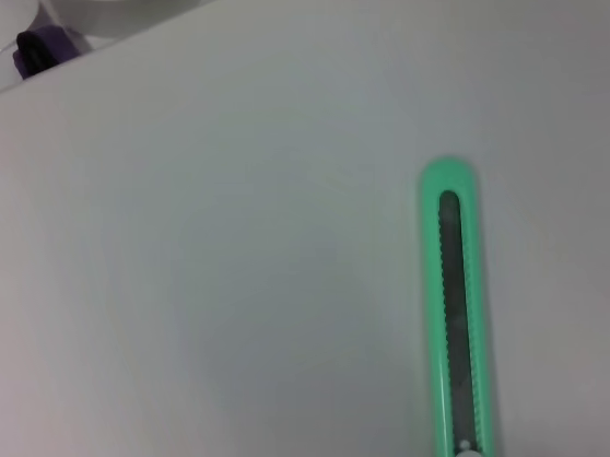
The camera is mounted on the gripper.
- Please verify whether the lens is less than 10 centimetres from the surface at 539,271.
- No.
- Give me the depth of the surface at 250,149. Round it. Don't use digits.
- Nineteen centimetres.
- camera to the flat art knife at pixel 455,323 distance pls
Round it. Don't use digits.
- Nineteen centimetres.
- For the log: distance between the flat art knife at pixel 455,323 and the surface at 244,214? Round it. Don't use digits.
- Seven centimetres.
